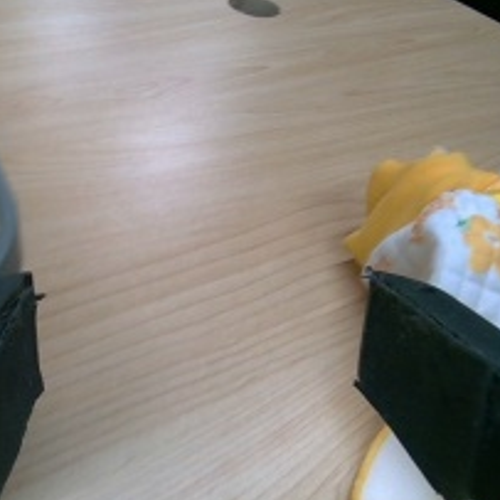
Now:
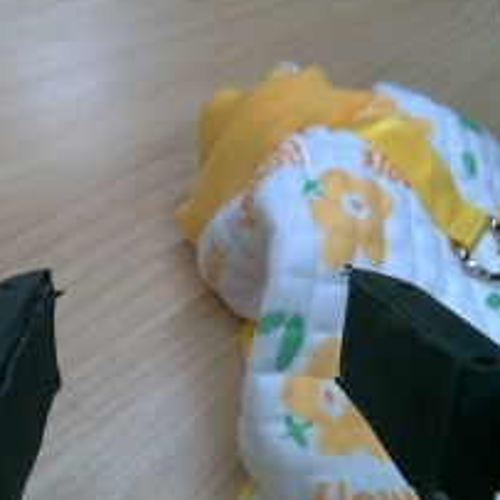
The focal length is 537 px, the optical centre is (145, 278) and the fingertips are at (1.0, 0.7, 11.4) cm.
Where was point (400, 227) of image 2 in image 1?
out of view
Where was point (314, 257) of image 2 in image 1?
[463, 264]
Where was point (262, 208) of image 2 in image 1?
[429, 231]
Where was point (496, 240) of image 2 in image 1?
out of view
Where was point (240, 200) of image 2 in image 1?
[409, 227]
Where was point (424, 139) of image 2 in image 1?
out of view
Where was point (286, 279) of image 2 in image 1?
[446, 273]
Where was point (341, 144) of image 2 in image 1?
[481, 201]
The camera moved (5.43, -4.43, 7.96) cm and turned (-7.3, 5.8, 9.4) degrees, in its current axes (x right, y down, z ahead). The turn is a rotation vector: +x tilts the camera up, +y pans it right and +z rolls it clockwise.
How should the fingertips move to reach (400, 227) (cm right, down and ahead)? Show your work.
Same point in image 1: out of view, so can't triangulate
Depth by eye: about 14.5 cm
Right of the camera = (x - centre x) * depth / focal length = (400 - 145) * 14.5 / 537 = 6.9 cm
Down from the camera = (y - centre y) * depth / focal length = (227 - 278) * 14.5 / 537 = -1.4 cm
From the fingertips = (right, down, depth) - fingertips = (6.9, -1.4, 14.5) - (1.0, 0.7, 11.4) = (5.9, -2.1, 3.1) cm
Is that point where the fingertips would close? no
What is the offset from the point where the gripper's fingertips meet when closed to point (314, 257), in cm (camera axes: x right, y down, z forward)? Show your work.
Same point in image 1: (463, 264)
Lens distortion: small
With the camera's turn undone = (463, 264) rotated by (7.3, -5.8, -9.4) degrees = (387, 152)
Shift in y = 152 - 257 = -105 px
Pixels from centre = 152 - 278 = -126 px
Depth = (focal length * move down - pixels from centre * move ahead) / shift = (537 * (-4.43) - (-126) * 7.96) / (-105) = (-2378.91 - (-1002.96)) / (-105) = -1375.95 / (-105) = 13.1 cm
Right of the camera = (x - centre x) * depth / focal length = (314 - 145) * 13.1 / 537 = 4.1 cm
Down from the camera = (y - centre y) * depth / focal length = (257 - 278) * 13.1 / 537 = -0.5 cm
From the fingertips = (right, down, depth) - fingertips = (4.1, -0.5, 13.1) - (1.0, 0.7, 11.4) = (3.1, -1.2, 1.7) cm
Is that point where the fingertips would close? no
